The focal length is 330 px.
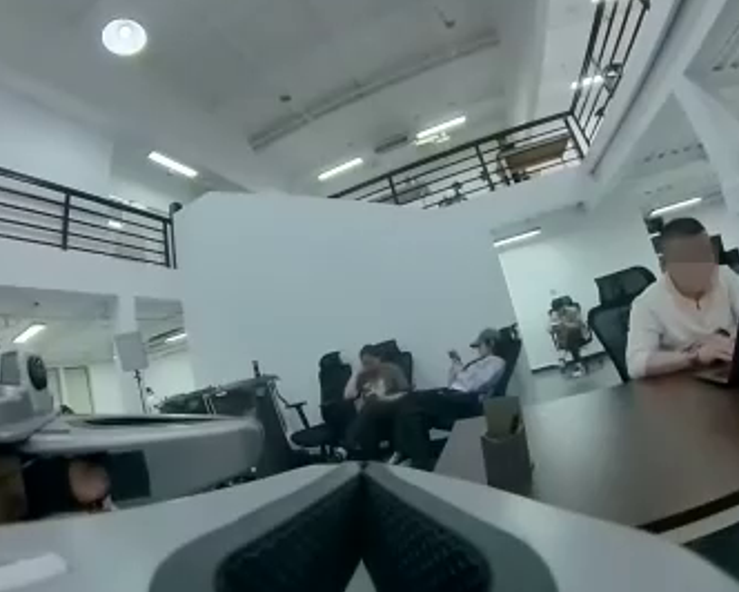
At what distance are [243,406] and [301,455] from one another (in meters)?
0.78

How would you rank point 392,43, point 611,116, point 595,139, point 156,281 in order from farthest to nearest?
point 392,43, point 156,281, point 595,139, point 611,116

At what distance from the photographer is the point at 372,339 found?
10.518ft

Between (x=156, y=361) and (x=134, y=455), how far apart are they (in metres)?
8.36

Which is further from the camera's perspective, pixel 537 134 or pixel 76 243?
pixel 537 134

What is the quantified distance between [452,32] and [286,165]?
465.3 cm

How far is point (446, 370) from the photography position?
2.90 meters

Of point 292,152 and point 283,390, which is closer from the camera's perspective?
point 283,390

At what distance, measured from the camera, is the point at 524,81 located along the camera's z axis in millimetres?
5231

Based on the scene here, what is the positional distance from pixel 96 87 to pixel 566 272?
25.431ft

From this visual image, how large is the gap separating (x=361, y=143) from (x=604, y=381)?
6824mm

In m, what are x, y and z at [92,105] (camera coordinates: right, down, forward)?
(-4.156, -2.855, 3.821)

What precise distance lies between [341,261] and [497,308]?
160.0 cm

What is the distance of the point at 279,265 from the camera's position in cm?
369.2

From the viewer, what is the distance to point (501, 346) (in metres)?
2.56

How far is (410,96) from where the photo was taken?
6.38 metres

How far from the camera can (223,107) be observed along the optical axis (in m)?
5.66

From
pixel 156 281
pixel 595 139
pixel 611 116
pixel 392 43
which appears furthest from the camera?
pixel 392 43

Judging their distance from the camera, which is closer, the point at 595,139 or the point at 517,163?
the point at 595,139

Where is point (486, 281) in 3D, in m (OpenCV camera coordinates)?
(1.055, -0.133, 2.935)

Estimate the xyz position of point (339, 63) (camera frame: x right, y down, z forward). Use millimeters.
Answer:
(-555, -4197, 5369)

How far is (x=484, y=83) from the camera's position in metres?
6.21

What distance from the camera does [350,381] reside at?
2939 millimetres
